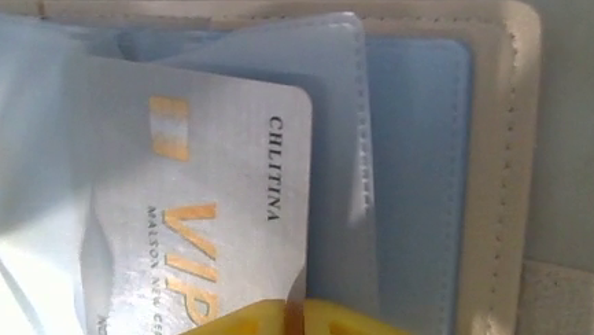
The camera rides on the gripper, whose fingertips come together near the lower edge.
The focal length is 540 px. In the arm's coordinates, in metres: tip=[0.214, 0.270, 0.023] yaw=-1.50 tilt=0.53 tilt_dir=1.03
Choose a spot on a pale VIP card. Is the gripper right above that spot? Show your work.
Pale VIP card: at (210, 201)
Spot straight below the gripper: (324, 294)
Offset right in the image: about -0.017 m
Offset up in the image: about 0.020 m
Image right, in the arm's axes = (cos(yaw), sin(yaw)) = (cos(-1.50), sin(-1.50)) = (0.071, -0.997)
Image up, in the arm's axes = (-sin(yaw), cos(yaw)) = (0.997, 0.071)
Move = offset right * image right + offset up * image up = -0.017 * (0.071, -0.997) + 0.020 * (0.997, 0.071) = (0.019, 0.018) m
Goal = tip + move = (0.214, 0.270) + (0.019, 0.018) = (0.233, 0.288) m
Length of the move = sqrt(0.019^2 + 0.018^2) = 0.026 m
Lined up (within 0.02 m)? 0.026 >= 0.02, so no
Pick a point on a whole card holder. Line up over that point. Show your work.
Whole card holder: at (498, 146)
Spot straight below the gripper: (324, 294)
Offset right in the image: about 0.030 m
Offset up in the image: about 0.032 m
Image right, in the arm's axes = (cos(yaw), sin(yaw)) = (cos(-1.50), sin(-1.50)) = (0.071, -0.997)
Image up, in the arm's axes = (-sin(yaw), cos(yaw)) = (0.997, 0.071)
Move = offset right * image right + offset up * image up = 0.030 * (0.071, -0.997) + 0.032 * (0.997, 0.071) = (0.034, -0.028) m
Goal = tip + move = (0.214, 0.270) + (0.034, -0.028) = (0.248, 0.242) m
Length of the move = sqrt(0.034^2 + (-0.028)^2) = 0.044 m
Already lined up (within 0.02 m)? 0.044 >= 0.02, so no
